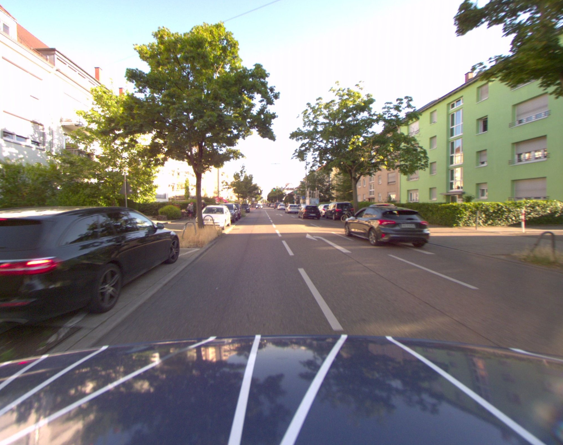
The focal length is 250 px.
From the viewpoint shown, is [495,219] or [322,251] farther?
[495,219]

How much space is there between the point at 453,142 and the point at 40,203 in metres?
32.7

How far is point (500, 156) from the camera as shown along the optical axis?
20961mm

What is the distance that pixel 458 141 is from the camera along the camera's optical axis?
2657 centimetres

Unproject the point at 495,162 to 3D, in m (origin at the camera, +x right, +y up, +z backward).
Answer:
(16.59, 4.76, -21.42)

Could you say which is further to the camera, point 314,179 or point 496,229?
point 314,179

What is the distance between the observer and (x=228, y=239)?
12158 mm

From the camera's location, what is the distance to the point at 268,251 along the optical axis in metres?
8.80

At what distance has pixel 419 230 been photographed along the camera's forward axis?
8.18m

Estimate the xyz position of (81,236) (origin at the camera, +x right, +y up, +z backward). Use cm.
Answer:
(-276, -19, -328)

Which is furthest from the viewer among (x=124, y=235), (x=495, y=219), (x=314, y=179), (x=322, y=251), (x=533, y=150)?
(x=314, y=179)

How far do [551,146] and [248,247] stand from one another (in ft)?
68.0

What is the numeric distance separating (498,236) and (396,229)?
7389mm

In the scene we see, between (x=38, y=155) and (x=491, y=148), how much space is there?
3299cm

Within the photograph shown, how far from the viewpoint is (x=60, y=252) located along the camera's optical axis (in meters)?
2.90

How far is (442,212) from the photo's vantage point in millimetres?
16641

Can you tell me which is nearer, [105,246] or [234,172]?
[105,246]

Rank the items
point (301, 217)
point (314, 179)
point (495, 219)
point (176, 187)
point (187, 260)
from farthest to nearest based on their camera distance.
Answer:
point (314, 179), point (176, 187), point (301, 217), point (495, 219), point (187, 260)

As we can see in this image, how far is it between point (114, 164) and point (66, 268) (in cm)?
1566

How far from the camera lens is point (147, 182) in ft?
51.0

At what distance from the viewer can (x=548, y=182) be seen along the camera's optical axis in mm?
17876

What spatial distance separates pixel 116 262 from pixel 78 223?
773mm

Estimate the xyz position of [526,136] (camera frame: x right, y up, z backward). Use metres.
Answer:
(16.80, 5.97, -18.99)
